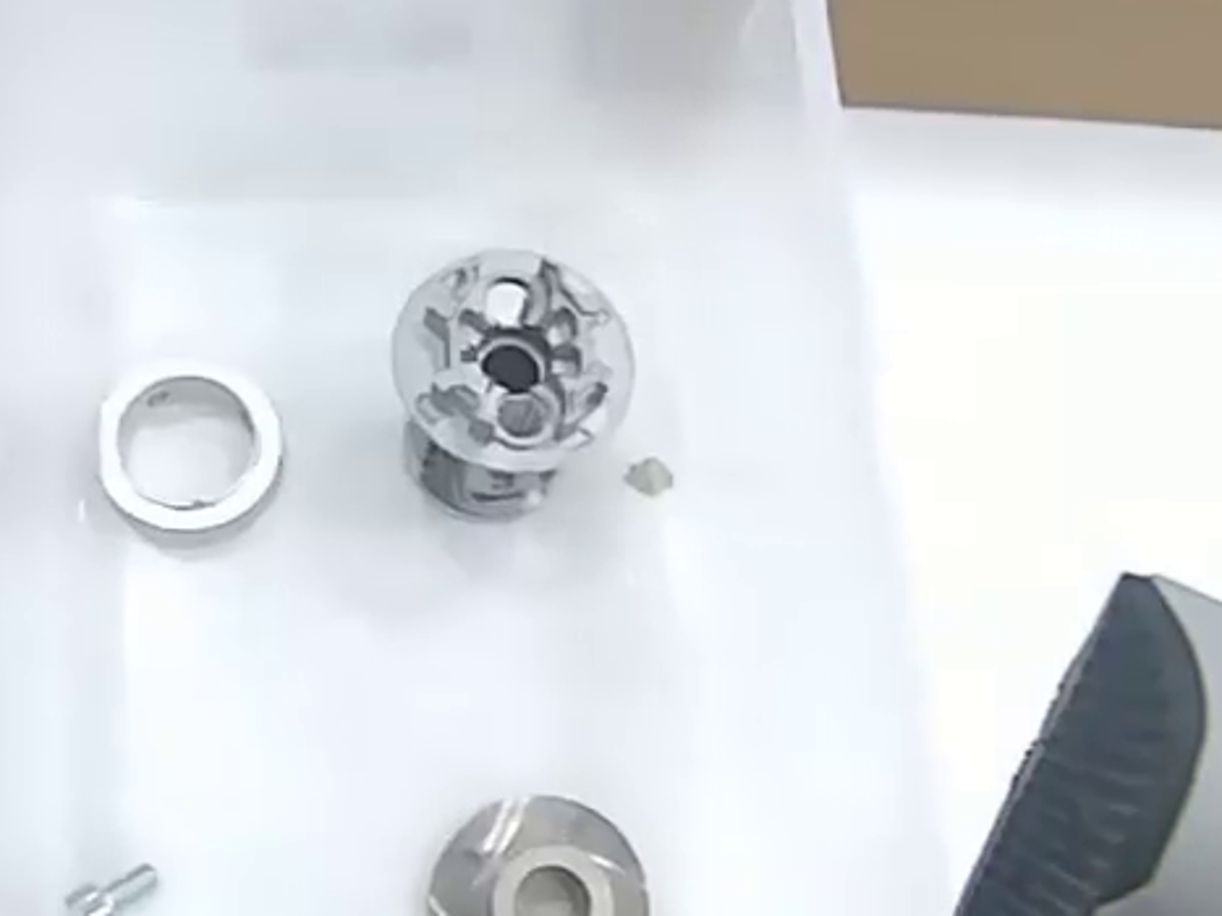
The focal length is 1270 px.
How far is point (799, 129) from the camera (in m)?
0.282
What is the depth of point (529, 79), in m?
0.340
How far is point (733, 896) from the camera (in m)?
0.323
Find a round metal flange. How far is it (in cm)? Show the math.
Pixel: (540, 898)
Opposite edges: (427, 908), (647, 908)
Size in pixels = 647 - 427 = 220 px
Real size ≈ 5.4 cm
Depth = focal length × real size / size in pixels = 1270 × 5.4 / 220 = 31.2 cm
